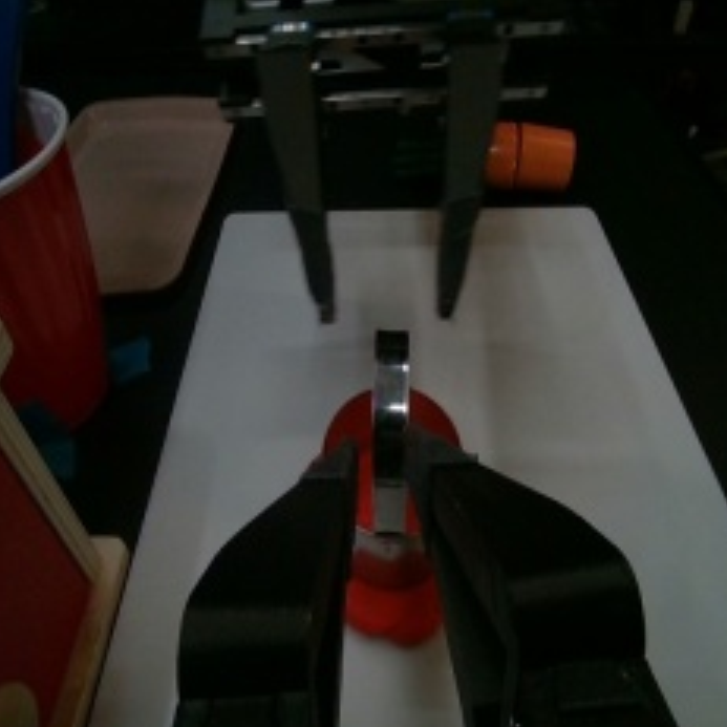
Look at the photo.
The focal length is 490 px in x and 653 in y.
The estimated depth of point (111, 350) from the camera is 0.281m.
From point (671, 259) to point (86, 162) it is 0.446m.
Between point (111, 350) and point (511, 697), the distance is 0.270m.
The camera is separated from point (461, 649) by 0.106m.
